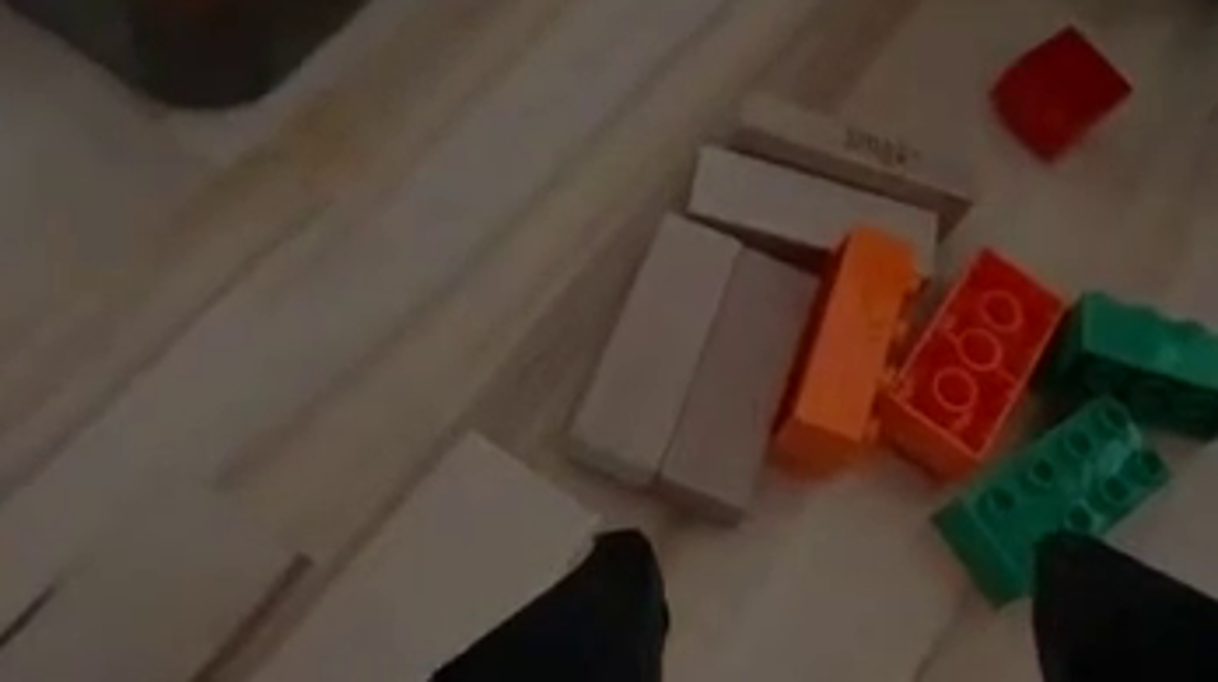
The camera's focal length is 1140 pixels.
After rotating the frame by 180°, which direction from the plain tan wooden block @ x=806, y=141, left or right, would you look to find the green brick @ x=1086, y=470?
Left.

If the green brick @ x=1086, y=470 tows the plain tan wooden block @ x=806, y=141 behind it, which way is the pair heading in the image, right or left?
Right.

If the small red cube brick @ x=1065, y=89 had been mistakenly moved to exactly where the orange brick @ x=824, y=435 is, which way would it need to go back in the image, left or right?
Right.

If this photo were rotated 180 degrees, which would then sit nearer the top edge, the orange brick @ x=824, y=435 or the plain tan wooden block @ x=806, y=141?
The orange brick.

